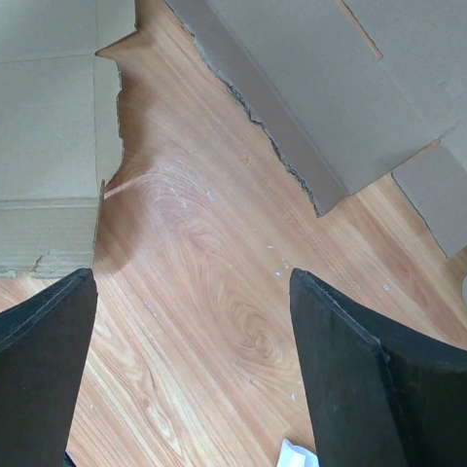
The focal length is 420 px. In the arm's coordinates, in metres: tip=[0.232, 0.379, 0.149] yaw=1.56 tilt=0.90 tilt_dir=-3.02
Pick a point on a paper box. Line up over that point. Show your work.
Paper box: pixel (15, 143)
Spot straight below the gripper: (219, 260)
Error right in the picture ≈ -0.148 m
Error up in the picture ≈ 0.085 m
Picture right, in the arm's axes = (cos(yaw), sin(yaw)) = (cos(1.56), sin(1.56)) = (0.011, 1.000)
Picture up, in the arm's axes = (-sin(yaw), cos(yaw)) = (-1.000, 0.011)
Move = error right × picture right + error up × picture up = -0.148 × (0.011, 1.000) + 0.085 × (-1.000, 0.011) = (-0.087, -0.147) m
New position = tip + move = (0.232, 0.379) + (-0.087, -0.147) = (0.145, 0.232) m
Length of the move = √((-0.087)² + (-0.147)²) = 0.171 m
Lined up before moving (within 0.02 m)? 0.171 ≥ 0.02, so no
